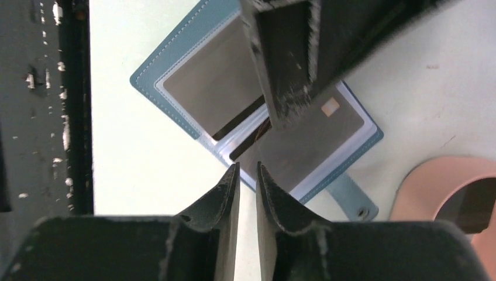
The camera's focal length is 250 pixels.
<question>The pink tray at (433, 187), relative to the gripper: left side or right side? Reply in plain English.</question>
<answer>Looks like right.</answer>
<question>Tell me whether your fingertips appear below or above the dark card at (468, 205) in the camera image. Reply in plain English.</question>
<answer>In the camera image, the fingertips are above the dark card at (468, 205).</answer>
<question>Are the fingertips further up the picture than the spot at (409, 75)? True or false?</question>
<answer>False.</answer>
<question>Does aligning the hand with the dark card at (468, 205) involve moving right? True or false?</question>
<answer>true</answer>
